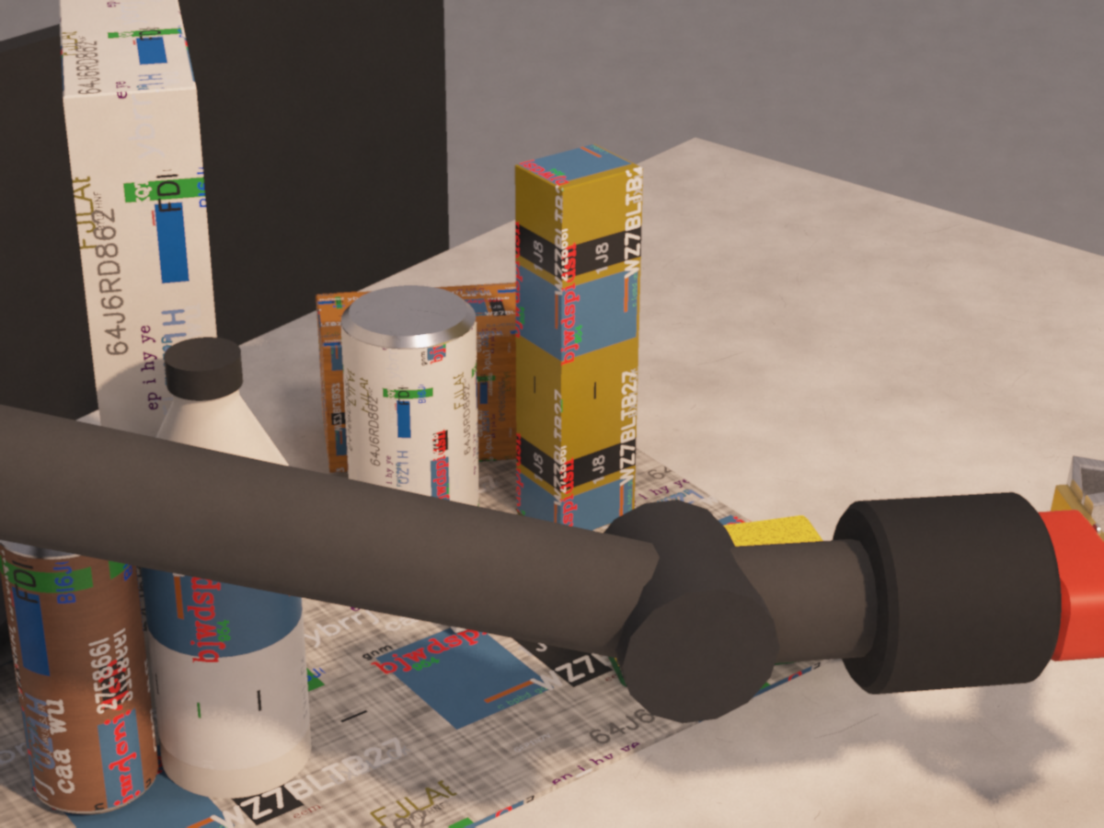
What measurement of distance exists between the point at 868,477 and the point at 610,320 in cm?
19.5

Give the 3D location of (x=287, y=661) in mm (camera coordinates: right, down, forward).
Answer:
(-110, 103, 864)

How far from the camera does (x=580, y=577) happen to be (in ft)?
2.44

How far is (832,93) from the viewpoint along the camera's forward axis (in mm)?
3468

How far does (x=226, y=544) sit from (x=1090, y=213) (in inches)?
98.60

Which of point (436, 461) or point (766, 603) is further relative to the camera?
point (436, 461)

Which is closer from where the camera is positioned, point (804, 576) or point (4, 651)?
point (804, 576)

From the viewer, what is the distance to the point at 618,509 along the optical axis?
107.3 centimetres

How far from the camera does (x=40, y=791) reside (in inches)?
34.19

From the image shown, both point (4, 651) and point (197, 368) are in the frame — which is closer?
point (197, 368)

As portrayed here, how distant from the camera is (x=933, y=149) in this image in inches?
127.69

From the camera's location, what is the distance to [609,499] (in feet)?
3.50

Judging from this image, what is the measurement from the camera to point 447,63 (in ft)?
11.79

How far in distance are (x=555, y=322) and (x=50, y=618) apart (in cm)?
29.9

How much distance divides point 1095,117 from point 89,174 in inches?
110.23

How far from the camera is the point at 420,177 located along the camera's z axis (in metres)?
1.75

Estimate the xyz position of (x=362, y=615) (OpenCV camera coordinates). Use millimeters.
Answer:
(-91, 97, 1000)
